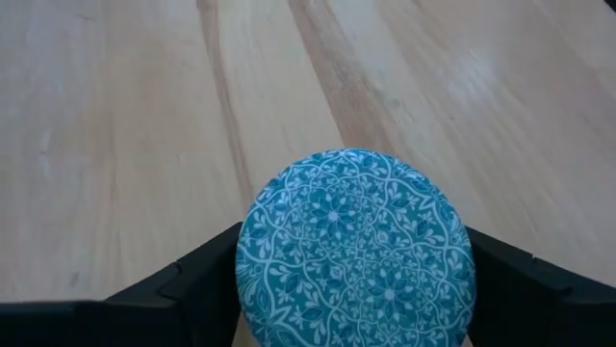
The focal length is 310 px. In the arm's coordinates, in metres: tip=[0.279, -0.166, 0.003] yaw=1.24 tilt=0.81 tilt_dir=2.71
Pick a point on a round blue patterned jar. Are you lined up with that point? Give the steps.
Round blue patterned jar: pixel (355, 245)
Spot straight below the gripper: (339, 231)
Gap right in the picture ≈ -0.002 m
Gap up in the picture ≈ -0.012 m
Picture right, in the arm's axes = (cos(yaw), sin(yaw)) = (cos(1.24), sin(1.24)) = (0.325, 0.946)
Picture up, in the arm's axes = (-sin(yaw), cos(yaw)) = (-0.946, 0.325)
Move = gap right · picture right + gap up · picture up = -0.002 · (0.325, 0.946) + (-0.012) · (-0.946, 0.325) = (0.011, -0.006) m
Target = tip + move = (0.279, -0.166) + (0.011, -0.006) = (0.290, -0.172) m
Distance to move = √(0.011² + (-0.006)²) = 0.013 m
Lined up (within 0.02 m)? 0.013 < 0.02, so yes
